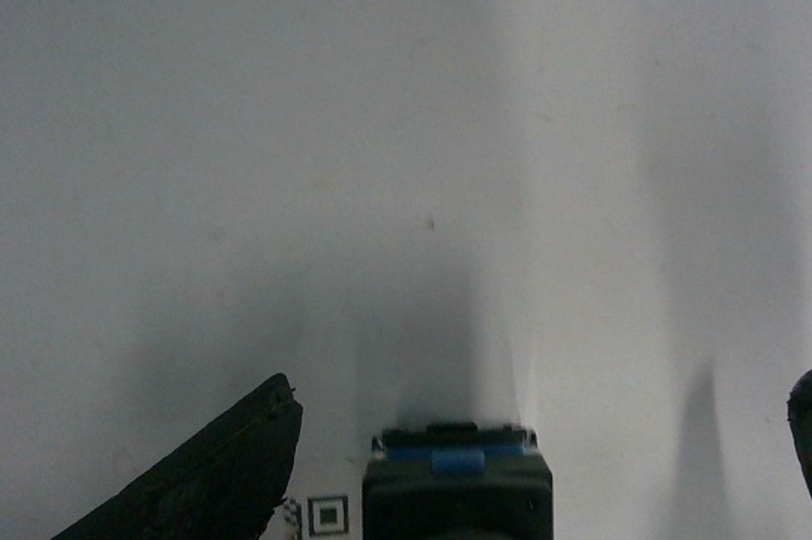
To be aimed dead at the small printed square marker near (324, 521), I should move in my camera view down.
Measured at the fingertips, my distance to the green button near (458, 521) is 2.4 centimetres.
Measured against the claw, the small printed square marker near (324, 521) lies left.
